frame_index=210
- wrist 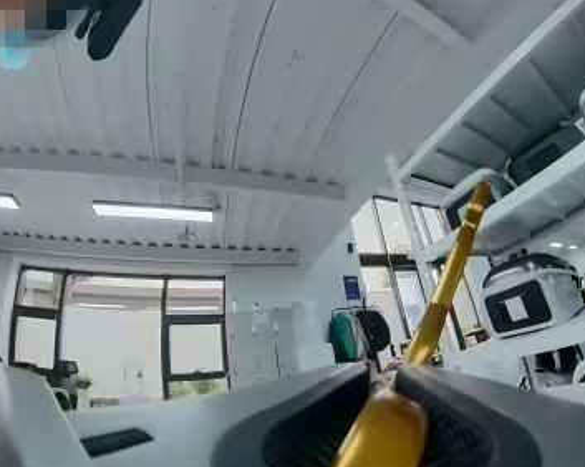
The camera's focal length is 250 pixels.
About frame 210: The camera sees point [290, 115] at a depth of 1.87 meters.
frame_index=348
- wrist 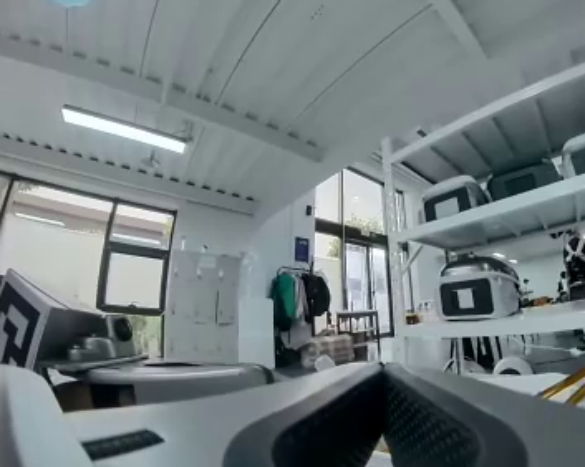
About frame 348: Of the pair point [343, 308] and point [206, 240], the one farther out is point [343, 308].
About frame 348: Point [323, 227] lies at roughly 4.62 meters from the camera.
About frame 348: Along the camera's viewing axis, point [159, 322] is 3.35 meters out.
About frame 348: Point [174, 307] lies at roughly 2.97 meters from the camera.
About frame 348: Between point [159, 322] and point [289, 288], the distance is 1.84 meters.
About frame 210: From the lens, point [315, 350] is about 3.17 meters away.
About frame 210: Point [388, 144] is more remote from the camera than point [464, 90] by 0.68 meters.
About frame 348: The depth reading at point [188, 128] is 2.49 meters.
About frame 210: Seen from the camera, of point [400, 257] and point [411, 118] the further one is point [400, 257].
